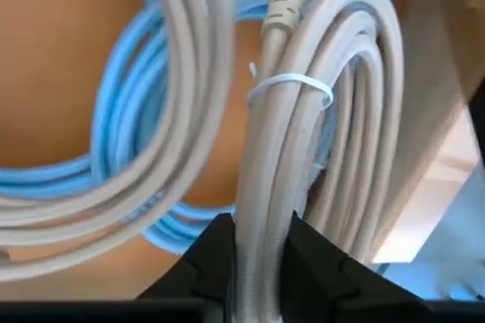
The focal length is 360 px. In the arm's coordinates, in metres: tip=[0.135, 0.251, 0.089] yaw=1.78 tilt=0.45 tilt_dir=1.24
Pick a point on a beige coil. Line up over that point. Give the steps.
Beige coil: pixel (302, 108)
Going straight down, the gripper lands at: (198, 156)
Gap right in the image ≈ 0.010 m
Gap up in the image ≈ 0.039 m
Image right, in the arm's axes = (cos(yaw), sin(yaw)) = (cos(1.78), sin(1.78)) = (-0.208, 0.978)
Image up, in the arm's axes = (-sin(yaw), cos(yaw)) = (-0.978, -0.208)
Move = gap right × image right + gap up × image up = 0.010 × (-0.208, 0.978) + 0.039 × (-0.978, -0.208) = (-0.040, 0.002) m
Target = tip + move = (0.135, 0.251) + (-0.040, 0.002) = (0.095, 0.253) m
Distance to move = √((-0.040)² + 0.002²) = 0.040 m
Already lined up (within 0.02 m)? 0.040 ≥ 0.02, so no
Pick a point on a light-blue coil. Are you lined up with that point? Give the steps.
Light-blue coil: pixel (136, 108)
Going straight down, the gripper lands at: (198, 156)
Gap right in the image ≈ -0.019 m
Gap up in the image ≈ 0.016 m
Image right, in the arm's axes = (cos(yaw), sin(yaw)) = (cos(1.78), sin(1.78)) = (-0.208, 0.978)
Image up, in the arm's axes = (-sin(yaw), cos(yaw)) = (-0.978, -0.208)
Move = gap right × image right + gap up × image up = -0.019 × (-0.208, 0.978) + 0.016 × (-0.978, -0.208) = (-0.012, -0.022) m
Target = tip + move = (0.135, 0.251) + (-0.012, -0.022) = (0.123, 0.229) m
Distance to move = √((-0.012)² + (-0.022)²) = 0.025 m
Lined up (within 0.02 m)? 0.025 ≥ 0.02, so no
